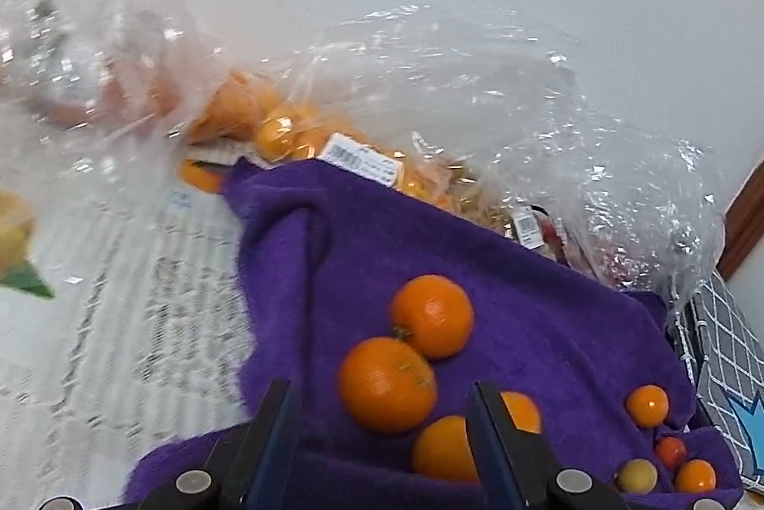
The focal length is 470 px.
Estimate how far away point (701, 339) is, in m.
0.39
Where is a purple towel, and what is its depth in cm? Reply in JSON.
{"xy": [333, 291], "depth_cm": 25.2}
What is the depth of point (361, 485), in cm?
13.3
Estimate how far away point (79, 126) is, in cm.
21.4
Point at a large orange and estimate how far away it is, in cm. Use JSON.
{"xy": [384, 381], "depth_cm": 18.0}
